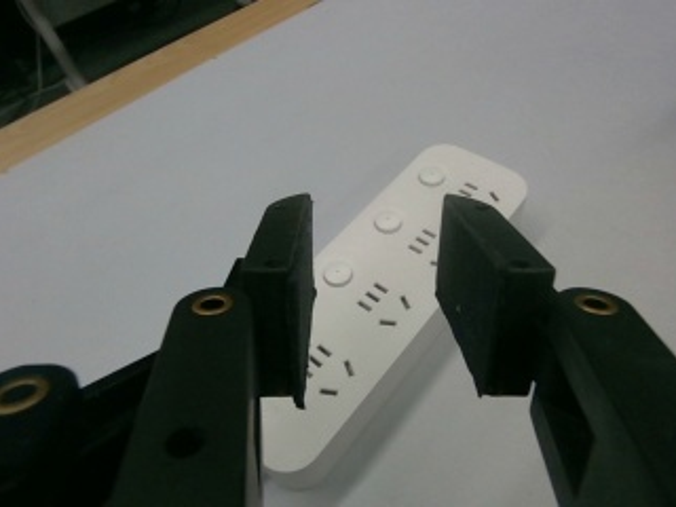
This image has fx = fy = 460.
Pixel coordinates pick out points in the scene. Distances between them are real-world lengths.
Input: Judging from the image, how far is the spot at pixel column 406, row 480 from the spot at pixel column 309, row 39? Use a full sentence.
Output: The distance from the spot at pixel column 406, row 480 to the spot at pixel column 309, row 39 is 40.1 cm.
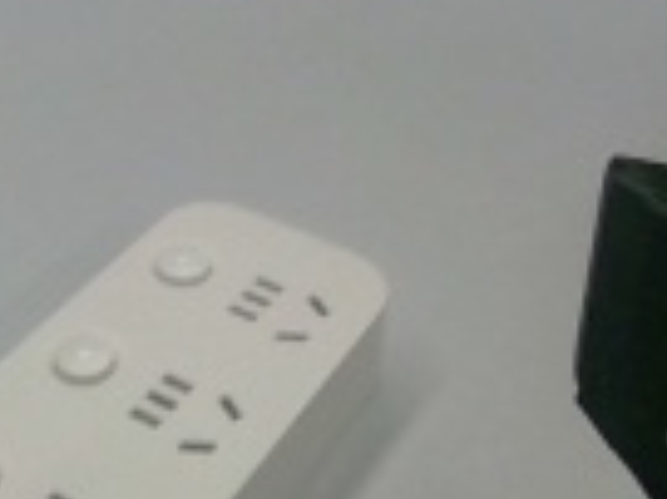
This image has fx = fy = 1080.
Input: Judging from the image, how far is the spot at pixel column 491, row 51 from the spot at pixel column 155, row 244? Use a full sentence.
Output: The distance from the spot at pixel column 491, row 51 to the spot at pixel column 155, row 244 is 21.7 cm.
